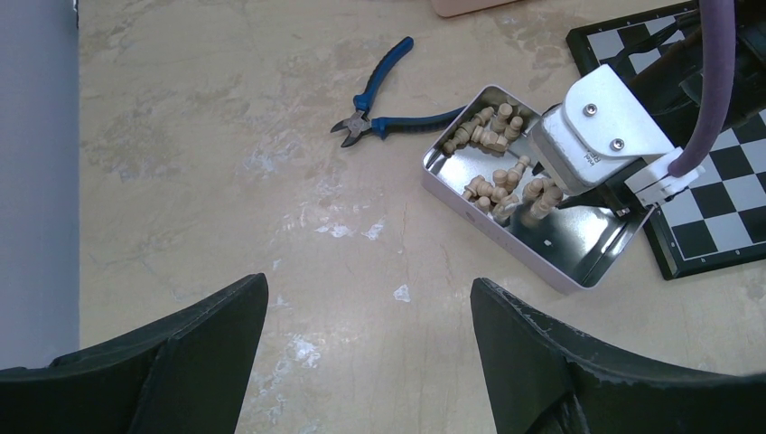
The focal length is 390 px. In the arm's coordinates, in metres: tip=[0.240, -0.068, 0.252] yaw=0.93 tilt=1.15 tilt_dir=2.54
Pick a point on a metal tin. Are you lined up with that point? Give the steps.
Metal tin: pixel (570, 244)
Going straight down, the gripper lands at: (403, 319)
Offset right in the image ≈ 0.166 m
Offset up in the image ≈ 0.072 m
Image right, in the arm's axes = (cos(yaw), sin(yaw)) = (cos(0.93), sin(0.93)) = (0.598, 0.802)
Image up, in the arm's axes = (-sin(yaw), cos(yaw)) = (-0.802, 0.598)
Move = offset right × image right + offset up × image up = 0.166 × (0.598, 0.802) + 0.072 × (-0.802, 0.598) = (0.042, 0.176) m
New position = tip + move = (0.240, -0.068) + (0.042, 0.176) = (0.282, 0.108) m
Length of the move = √(0.042² + 0.176²) = 0.181 m
Lined up (within 0.02 m)? 0.181 ≥ 0.02, so no
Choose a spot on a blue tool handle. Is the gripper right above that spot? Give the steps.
Blue tool handle: pixel (362, 99)
Going straight down, the gripper lands at: (403, 319)
Offset right in the image ≈ -0.041 m
Offset up in the image ≈ 0.230 m
Image right, in the arm's axes = (cos(yaw), sin(yaw)) = (cos(0.93), sin(0.93)) = (0.598, 0.802)
Image up, in the arm's axes = (-sin(yaw), cos(yaw)) = (-0.802, 0.598)
Move = offset right × image right + offset up × image up = -0.041 × (0.598, 0.802) + 0.230 × (-0.802, 0.598) = (-0.209, 0.105) m
New position = tip + move = (0.240, -0.068) + (-0.209, 0.105) = (0.031, 0.037) m
Length of the move = √((-0.209)² + 0.105²) = 0.234 m
Lined up (within 0.02 m)? 0.234 ≥ 0.02, so no
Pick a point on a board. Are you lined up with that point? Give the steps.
Board: pixel (705, 230)
Going straight down, the gripper lands at: (403, 319)
Offset right in the image ≈ 0.287 m
Offset up in the image ≈ 0.079 m
Image right, in the arm's axes = (cos(yaw), sin(yaw)) = (cos(0.93), sin(0.93)) = (0.598, 0.802)
Image up, in the arm's axes = (-sin(yaw), cos(yaw)) = (-0.802, 0.598)
Move = offset right × image right + offset up × image up = 0.287 × (0.598, 0.802) + 0.079 × (-0.802, 0.598) = (0.108, 0.277) m
New position = tip + move = (0.240, -0.068) + (0.108, 0.277) = (0.348, 0.209) m
Length of the move = √(0.108² + 0.277²) = 0.297 m
Lined up (within 0.02 m)? 0.297 ≥ 0.02, so no
